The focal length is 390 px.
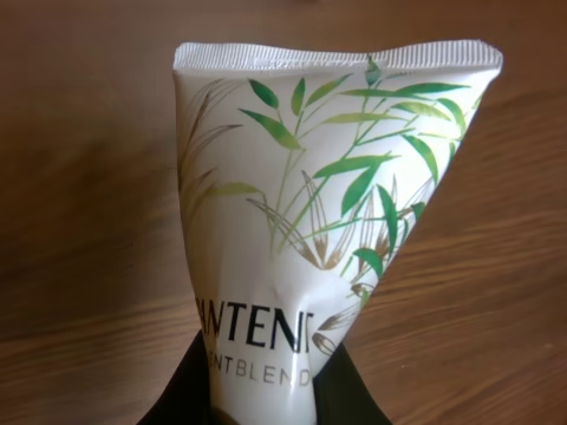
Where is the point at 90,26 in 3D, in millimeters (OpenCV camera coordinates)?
(-129, -125, 247)

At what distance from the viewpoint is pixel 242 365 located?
6.0cm

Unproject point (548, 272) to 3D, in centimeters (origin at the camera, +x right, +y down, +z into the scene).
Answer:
(27.8, 6.3, 42.0)

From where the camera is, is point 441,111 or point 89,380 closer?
point 441,111

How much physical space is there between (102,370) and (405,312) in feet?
0.869

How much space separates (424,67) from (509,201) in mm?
366

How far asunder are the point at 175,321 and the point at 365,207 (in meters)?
0.257

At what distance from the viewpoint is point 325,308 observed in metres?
0.063

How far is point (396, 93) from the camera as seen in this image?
0.074 meters

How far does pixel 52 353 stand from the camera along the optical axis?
0.263 metres

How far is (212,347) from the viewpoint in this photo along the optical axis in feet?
0.211

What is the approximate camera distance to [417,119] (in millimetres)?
74

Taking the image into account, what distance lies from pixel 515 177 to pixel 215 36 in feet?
1.023

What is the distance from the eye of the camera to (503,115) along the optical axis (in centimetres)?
37.4

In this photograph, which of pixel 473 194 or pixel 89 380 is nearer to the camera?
pixel 89 380

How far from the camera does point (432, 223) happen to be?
361mm
